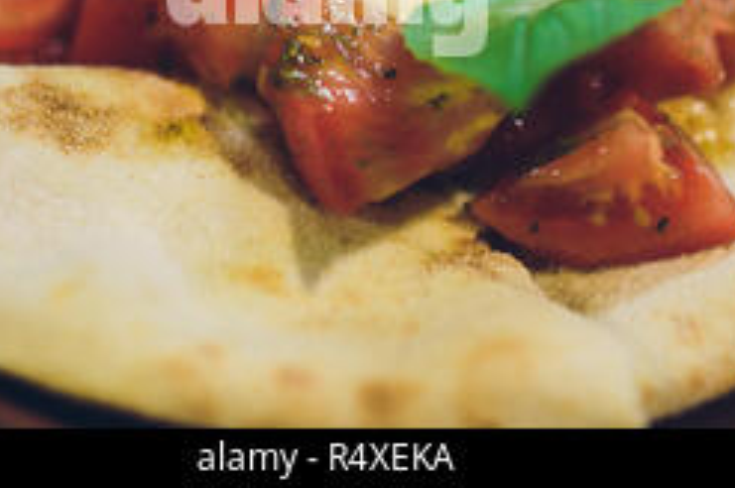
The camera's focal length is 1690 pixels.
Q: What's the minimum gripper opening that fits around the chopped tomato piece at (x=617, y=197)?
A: 0.025 meters
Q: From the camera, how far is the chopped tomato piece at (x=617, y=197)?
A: It's about 0.291 meters away.
